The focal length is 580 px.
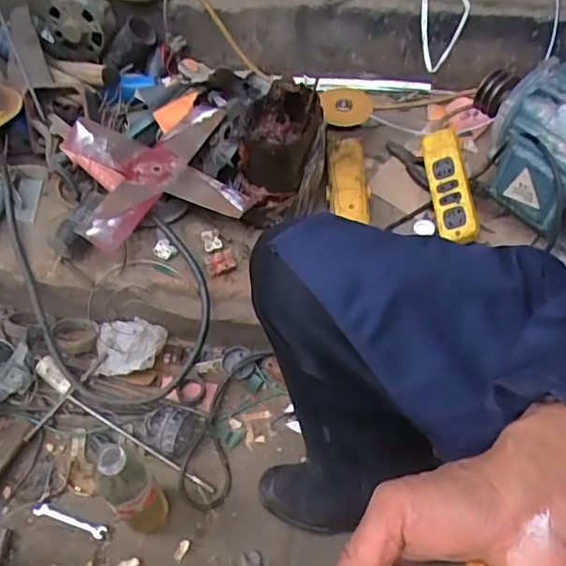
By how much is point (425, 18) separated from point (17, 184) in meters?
0.789

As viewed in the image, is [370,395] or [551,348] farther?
[370,395]

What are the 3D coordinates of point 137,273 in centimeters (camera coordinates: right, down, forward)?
(-23.4, -1.6, 93.1)

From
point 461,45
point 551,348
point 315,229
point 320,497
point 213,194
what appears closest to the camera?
point 551,348

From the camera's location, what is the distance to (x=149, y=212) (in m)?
0.926

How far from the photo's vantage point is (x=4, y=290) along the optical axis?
3.318ft

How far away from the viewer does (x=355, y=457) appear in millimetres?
648

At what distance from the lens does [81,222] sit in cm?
88.1

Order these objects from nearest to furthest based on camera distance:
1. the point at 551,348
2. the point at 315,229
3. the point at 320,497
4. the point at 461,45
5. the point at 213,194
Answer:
the point at 551,348
the point at 315,229
the point at 320,497
the point at 213,194
the point at 461,45

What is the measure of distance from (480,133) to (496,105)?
8.5 cm

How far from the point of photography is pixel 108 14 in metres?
1.208

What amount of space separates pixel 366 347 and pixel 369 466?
23.3 cm

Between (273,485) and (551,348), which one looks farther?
(273,485)

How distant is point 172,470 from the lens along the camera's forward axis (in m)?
0.876

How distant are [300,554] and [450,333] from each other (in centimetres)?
48.9

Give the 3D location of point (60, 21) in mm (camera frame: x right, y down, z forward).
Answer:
(-462, -545, 1201)

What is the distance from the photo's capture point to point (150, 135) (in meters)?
1.033

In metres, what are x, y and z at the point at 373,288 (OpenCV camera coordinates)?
(0.074, 0.004, 0.473)

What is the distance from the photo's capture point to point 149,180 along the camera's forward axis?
0.918 meters

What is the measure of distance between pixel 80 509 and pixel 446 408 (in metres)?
0.620

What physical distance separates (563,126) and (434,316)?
1.664ft

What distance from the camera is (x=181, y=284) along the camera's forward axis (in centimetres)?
92.8

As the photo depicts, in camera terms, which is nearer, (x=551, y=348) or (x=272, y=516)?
(x=551, y=348)
